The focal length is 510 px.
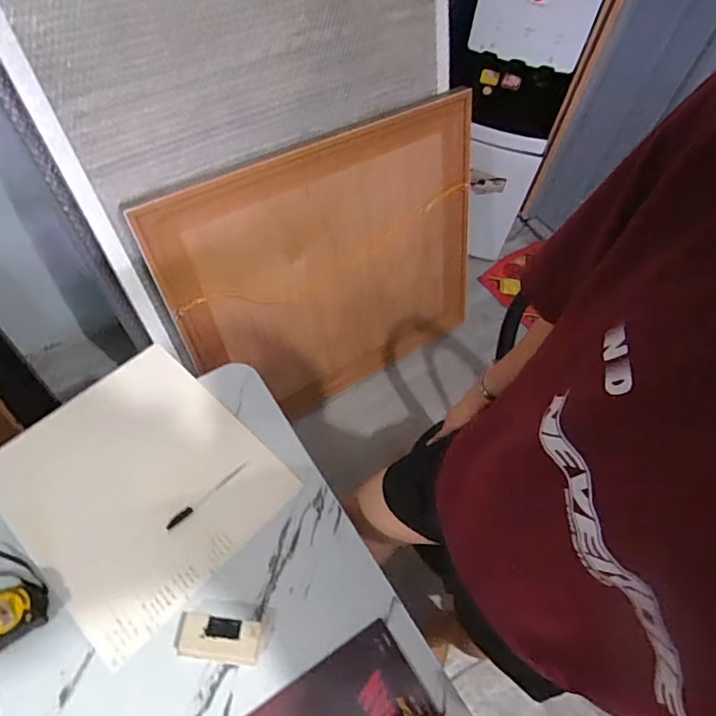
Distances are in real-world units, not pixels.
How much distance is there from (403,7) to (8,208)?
105.9cm

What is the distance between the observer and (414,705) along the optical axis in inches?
26.77

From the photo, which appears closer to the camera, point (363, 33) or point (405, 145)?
point (363, 33)

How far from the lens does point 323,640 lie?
70.5 centimetres

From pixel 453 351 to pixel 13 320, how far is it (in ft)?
4.523

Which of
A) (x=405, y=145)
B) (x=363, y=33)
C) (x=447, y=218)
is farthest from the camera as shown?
(x=447, y=218)

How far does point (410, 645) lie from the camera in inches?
27.89

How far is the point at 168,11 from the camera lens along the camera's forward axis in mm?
910

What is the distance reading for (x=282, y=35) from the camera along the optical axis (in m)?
1.026

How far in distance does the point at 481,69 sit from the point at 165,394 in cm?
126.1

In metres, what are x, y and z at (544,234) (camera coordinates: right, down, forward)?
(0.767, -0.509, 2.090)

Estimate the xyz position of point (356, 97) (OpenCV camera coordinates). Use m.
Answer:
(-0.003, -0.612, 1.194)

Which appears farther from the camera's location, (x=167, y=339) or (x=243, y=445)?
(x=167, y=339)

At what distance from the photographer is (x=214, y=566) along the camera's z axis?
74.7 centimetres

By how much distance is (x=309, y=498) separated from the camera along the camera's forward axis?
80.6cm

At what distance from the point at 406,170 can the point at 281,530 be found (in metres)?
0.990

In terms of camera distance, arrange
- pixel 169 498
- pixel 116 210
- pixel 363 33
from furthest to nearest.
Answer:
pixel 363 33
pixel 116 210
pixel 169 498

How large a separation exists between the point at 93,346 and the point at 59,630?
115.0 centimetres

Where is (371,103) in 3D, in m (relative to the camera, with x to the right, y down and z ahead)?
(0.032, -0.609, 1.219)

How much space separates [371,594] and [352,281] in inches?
37.12

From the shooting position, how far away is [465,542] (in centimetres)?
55.0

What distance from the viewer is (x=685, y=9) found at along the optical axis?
1362 millimetres

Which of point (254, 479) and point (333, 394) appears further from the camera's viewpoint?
point (333, 394)
